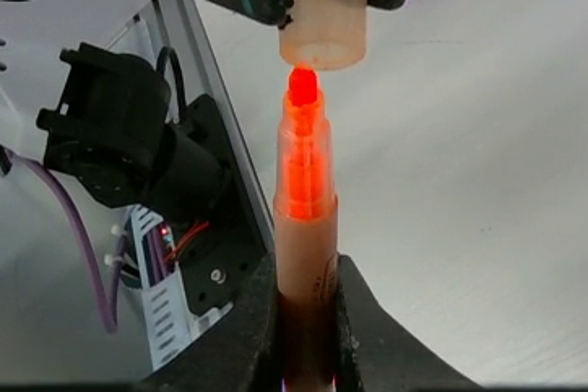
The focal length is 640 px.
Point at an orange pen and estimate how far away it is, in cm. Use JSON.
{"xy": [307, 202], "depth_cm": 10.3}
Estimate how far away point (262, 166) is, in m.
0.496
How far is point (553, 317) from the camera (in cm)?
32.1
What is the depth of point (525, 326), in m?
0.327
